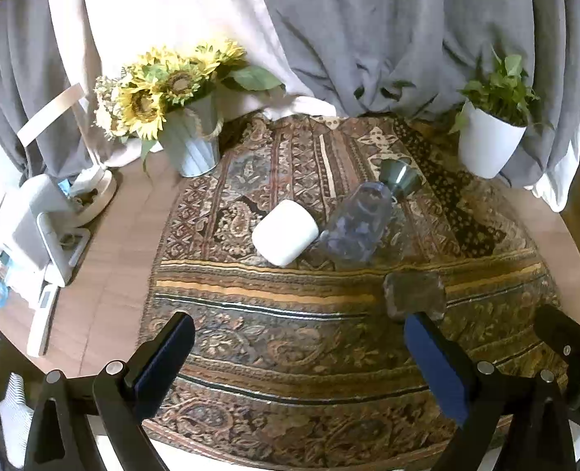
[request] At which pixel can you see a white plant pot, and how far away, in mm?
[reply] (490, 146), 362 mm
[request] farther from camera: the patterned cloth at (303, 333) or the point at (218, 104)?
[reply] the point at (218, 104)
[request] The point at (450, 278) and the point at (279, 402): which of them is farther from the lens?
[reply] the point at (450, 278)
[request] How distant is the point at (465, 63) from the point at (442, 415)? In mm, please.
[reply] 654 mm
[request] Does the sunflower vase sit beyond the 1000 mm mark from the camera?
[reply] no
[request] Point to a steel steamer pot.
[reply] The camera can't see the steel steamer pot from here.
